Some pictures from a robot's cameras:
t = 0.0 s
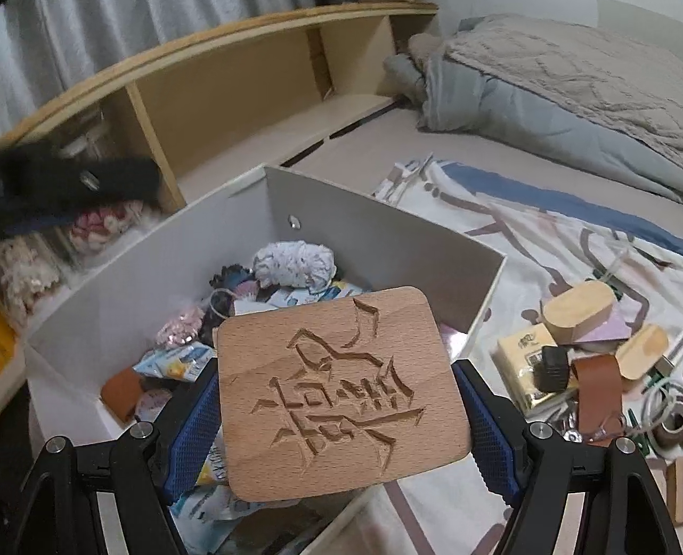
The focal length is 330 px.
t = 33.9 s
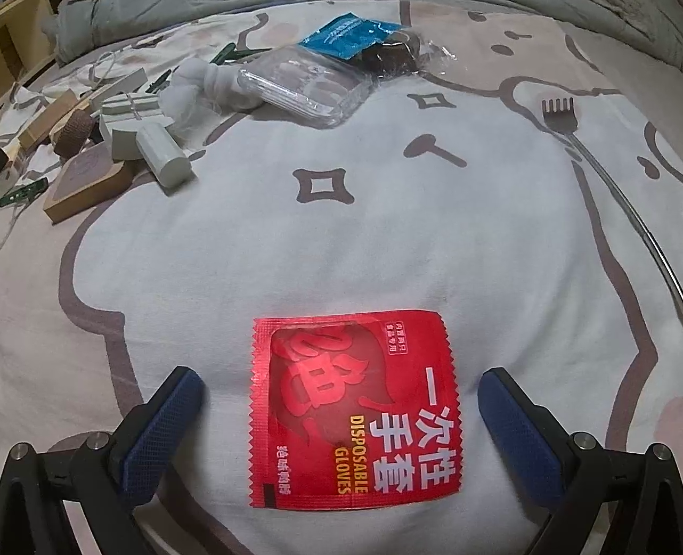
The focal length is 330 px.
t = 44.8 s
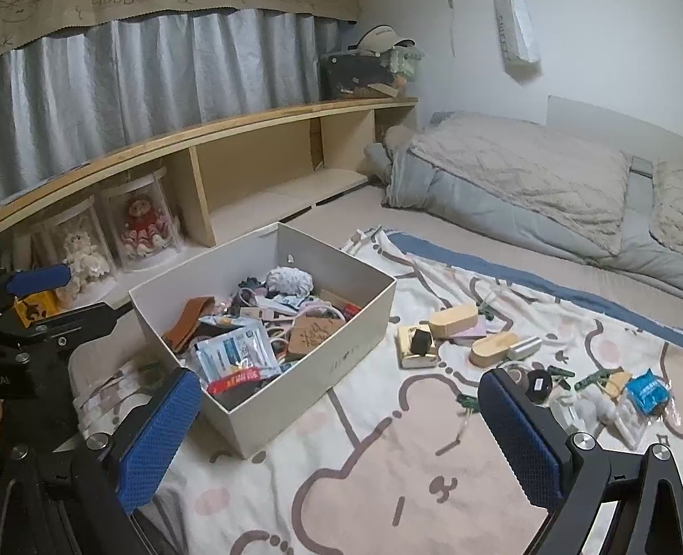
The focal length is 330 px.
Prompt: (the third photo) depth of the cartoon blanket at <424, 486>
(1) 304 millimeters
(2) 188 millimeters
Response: 1

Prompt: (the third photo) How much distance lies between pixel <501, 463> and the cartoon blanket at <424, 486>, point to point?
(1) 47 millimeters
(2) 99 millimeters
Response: 2

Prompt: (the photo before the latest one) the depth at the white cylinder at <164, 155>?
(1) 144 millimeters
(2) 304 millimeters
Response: 1

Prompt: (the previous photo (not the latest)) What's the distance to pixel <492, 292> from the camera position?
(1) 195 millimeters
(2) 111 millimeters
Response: 2

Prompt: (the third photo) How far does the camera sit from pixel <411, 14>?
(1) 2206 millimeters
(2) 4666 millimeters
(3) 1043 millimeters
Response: 3

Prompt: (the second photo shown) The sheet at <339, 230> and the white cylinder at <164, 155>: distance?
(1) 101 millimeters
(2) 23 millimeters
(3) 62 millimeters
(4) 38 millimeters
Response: 1

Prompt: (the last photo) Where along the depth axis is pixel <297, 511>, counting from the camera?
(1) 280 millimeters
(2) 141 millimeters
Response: 1

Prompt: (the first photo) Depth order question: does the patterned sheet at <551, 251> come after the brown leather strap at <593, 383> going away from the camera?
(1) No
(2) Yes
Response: 2

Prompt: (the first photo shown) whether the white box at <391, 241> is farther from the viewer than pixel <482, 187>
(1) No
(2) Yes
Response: 1

